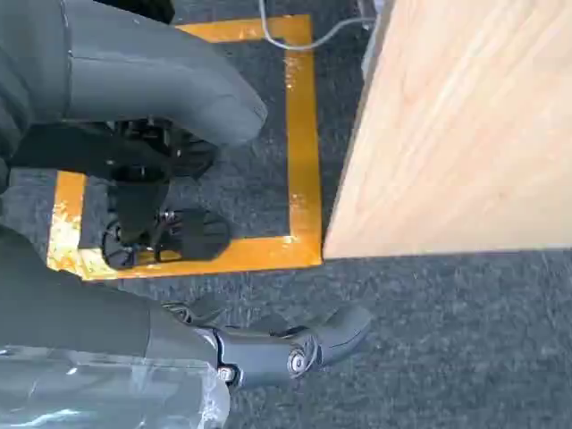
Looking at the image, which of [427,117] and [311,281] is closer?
[427,117]

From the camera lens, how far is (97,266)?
795 mm

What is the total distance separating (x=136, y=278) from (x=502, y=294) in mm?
724

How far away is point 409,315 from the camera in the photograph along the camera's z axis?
0.75 meters

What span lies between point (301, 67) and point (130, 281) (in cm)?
62.5

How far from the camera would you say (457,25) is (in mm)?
229

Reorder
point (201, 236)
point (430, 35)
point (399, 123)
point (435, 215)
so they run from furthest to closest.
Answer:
1. point (201, 236)
2. point (435, 215)
3. point (399, 123)
4. point (430, 35)

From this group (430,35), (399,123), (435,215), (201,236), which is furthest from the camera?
(201,236)

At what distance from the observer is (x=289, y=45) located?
37.47 inches

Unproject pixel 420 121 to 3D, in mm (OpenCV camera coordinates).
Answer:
(111, -77, 325)

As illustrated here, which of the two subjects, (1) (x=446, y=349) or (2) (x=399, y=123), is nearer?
(2) (x=399, y=123)

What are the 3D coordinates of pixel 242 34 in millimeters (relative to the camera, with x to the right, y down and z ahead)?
(-108, -447, 955)

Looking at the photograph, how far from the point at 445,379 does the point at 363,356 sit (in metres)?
0.15

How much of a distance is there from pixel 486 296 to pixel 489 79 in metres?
0.60

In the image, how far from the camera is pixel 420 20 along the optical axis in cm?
22.3

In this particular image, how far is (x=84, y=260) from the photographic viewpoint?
0.80 m

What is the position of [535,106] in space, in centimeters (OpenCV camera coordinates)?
(19.9, -8.6, 31.6)

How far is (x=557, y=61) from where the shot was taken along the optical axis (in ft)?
0.87

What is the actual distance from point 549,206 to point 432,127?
0.34 meters

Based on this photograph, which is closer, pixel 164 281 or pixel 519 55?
pixel 519 55

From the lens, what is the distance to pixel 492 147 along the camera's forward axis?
377 mm

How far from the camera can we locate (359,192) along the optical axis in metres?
0.46

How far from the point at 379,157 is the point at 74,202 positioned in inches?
28.61
